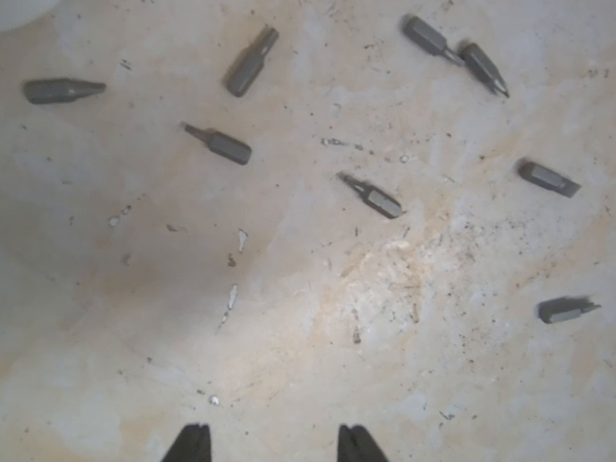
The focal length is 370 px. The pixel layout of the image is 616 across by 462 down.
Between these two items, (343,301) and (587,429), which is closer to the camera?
(343,301)

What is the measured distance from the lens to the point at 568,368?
7.37 inches

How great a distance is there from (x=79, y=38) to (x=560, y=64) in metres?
0.176

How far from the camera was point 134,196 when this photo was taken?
0.419ft

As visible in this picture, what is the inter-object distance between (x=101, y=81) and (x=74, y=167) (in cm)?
3.0

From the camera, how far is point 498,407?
18.3 centimetres

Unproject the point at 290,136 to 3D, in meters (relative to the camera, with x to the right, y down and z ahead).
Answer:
(-0.007, -0.032, 0.136)

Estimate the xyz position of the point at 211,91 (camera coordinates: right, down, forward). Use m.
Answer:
(-0.034, -0.046, 0.127)

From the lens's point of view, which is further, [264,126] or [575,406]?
[575,406]

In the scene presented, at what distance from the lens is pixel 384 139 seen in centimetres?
14.5

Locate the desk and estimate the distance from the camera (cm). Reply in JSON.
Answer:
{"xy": [6, 333], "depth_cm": 12.7}

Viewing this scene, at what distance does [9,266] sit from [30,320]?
20 mm

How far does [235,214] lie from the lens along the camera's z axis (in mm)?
138

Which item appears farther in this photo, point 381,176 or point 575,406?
point 575,406

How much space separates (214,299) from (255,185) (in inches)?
1.74

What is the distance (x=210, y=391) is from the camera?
0.150 m

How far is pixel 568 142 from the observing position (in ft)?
0.534

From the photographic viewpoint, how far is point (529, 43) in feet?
0.492
